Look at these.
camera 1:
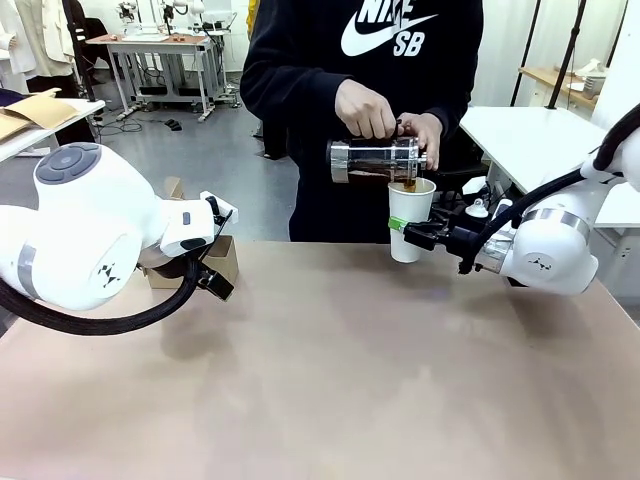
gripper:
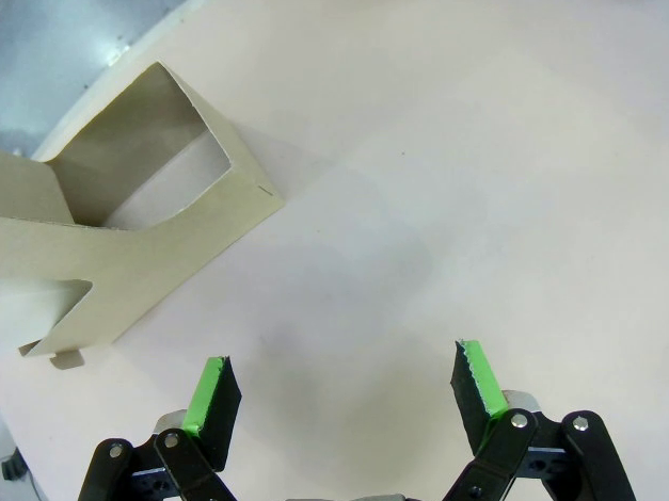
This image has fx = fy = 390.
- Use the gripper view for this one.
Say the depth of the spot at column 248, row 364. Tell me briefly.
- 24.2 cm from the camera.
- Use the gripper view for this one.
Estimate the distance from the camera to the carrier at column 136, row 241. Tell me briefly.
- About 16.9 cm.
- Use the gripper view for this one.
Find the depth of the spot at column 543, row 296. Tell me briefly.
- Depth: 21.8 cm.
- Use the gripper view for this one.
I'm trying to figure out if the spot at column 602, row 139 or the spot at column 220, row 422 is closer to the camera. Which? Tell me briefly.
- The spot at column 220, row 422 is closest.
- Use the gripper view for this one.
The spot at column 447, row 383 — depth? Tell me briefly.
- The depth is 22.2 cm.
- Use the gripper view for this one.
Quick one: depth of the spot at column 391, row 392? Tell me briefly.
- It's 22.7 cm away.
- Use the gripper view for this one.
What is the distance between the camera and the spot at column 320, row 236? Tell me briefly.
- Estimated at 24.2 cm.
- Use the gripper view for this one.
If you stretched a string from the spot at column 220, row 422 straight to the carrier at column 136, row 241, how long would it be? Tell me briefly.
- Approximately 10.0 cm.
